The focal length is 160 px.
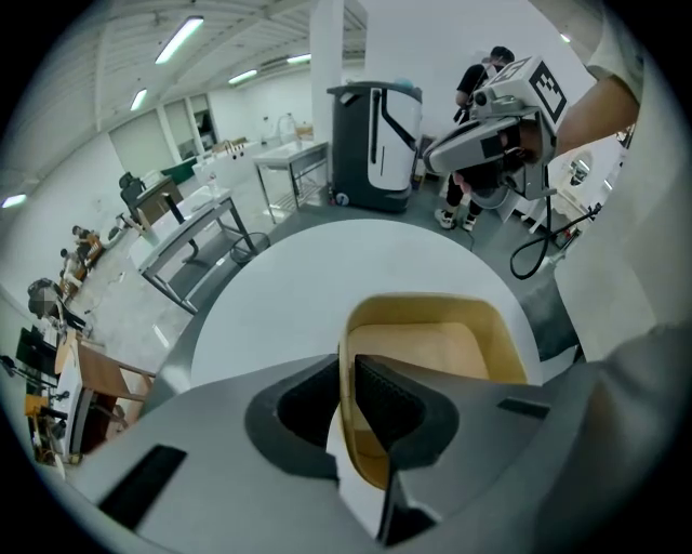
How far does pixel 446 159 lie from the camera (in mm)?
130

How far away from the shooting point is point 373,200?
1438 millimetres

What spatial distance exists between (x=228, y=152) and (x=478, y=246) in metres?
4.45

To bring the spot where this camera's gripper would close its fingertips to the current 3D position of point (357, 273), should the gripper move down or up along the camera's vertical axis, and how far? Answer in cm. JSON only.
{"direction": "up", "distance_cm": 5.4}

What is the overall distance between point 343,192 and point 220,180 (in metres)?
2.91

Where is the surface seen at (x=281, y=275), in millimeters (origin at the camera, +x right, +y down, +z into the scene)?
(-102, 2, 238)

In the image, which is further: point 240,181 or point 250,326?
point 240,181

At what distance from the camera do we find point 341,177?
1358 mm

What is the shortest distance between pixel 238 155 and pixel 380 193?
337.8 centimetres

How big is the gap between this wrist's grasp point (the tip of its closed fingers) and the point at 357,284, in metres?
0.13

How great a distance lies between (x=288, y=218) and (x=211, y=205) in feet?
2.52

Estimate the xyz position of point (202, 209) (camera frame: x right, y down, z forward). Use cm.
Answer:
(-82.6, -36.6, 70.5)

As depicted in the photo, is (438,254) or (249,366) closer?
(249,366)

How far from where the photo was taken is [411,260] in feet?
0.85

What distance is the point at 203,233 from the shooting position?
170.3cm

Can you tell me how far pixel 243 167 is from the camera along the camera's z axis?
2.84 m

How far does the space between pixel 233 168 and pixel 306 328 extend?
4074 mm

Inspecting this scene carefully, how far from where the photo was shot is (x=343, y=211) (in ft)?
5.01

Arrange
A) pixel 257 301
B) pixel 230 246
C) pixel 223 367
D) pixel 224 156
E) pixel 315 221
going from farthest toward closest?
pixel 224 156
pixel 315 221
pixel 230 246
pixel 257 301
pixel 223 367

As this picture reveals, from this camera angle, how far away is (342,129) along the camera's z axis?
1030 mm

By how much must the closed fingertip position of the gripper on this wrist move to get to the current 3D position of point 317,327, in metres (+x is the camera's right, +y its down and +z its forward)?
(-0.047, 0.013, 0.084)

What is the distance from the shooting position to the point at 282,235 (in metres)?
1.32

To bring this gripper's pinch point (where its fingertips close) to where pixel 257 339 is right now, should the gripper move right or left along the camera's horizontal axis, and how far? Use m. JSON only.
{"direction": "left", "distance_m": 0.121}

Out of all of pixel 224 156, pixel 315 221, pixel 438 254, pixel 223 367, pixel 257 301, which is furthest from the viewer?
pixel 224 156

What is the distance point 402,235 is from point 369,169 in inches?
48.43

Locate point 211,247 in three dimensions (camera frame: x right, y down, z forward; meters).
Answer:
(-1.031, -0.201, 1.006)

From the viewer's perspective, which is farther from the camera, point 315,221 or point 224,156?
point 224,156
